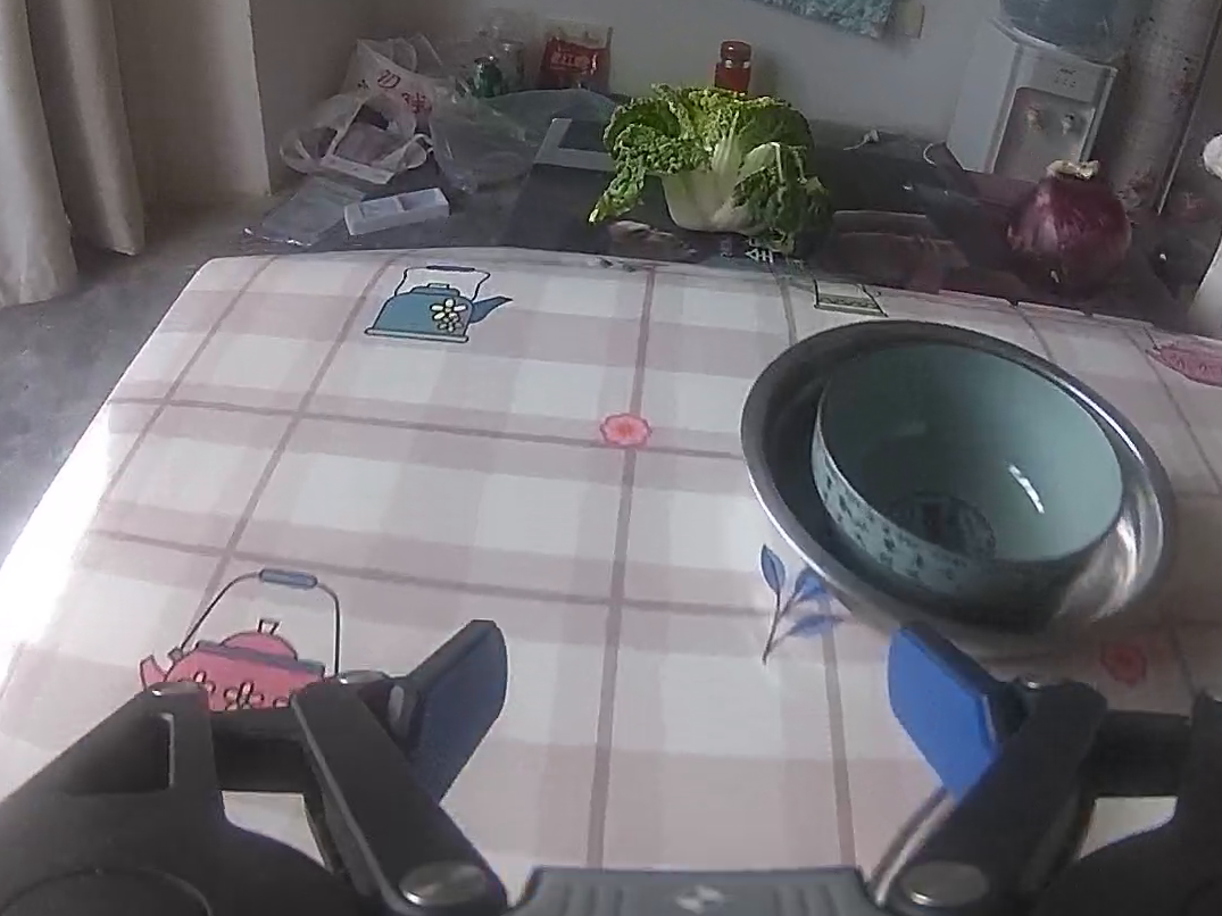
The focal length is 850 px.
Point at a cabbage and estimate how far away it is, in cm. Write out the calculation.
Position in the image: (730, 153)
Edges: (608, 149), (817, 178)
Apparent span = √((817 − 608)² + (178 − 149)²) = 211 px
True span ≈ 14.1 cm
Distance from the camera = focal length × true span / apparent span = 850 × 14.1 / 211 = 56.8 cm
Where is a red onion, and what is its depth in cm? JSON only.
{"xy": [1071, 230], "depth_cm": 55.9}
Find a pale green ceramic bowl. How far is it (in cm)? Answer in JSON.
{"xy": [970, 481], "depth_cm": 31.7}
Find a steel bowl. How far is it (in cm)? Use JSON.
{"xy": [1128, 564], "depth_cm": 27.2}
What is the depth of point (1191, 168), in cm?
184.7
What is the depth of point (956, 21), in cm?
177.6
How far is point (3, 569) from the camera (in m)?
0.257
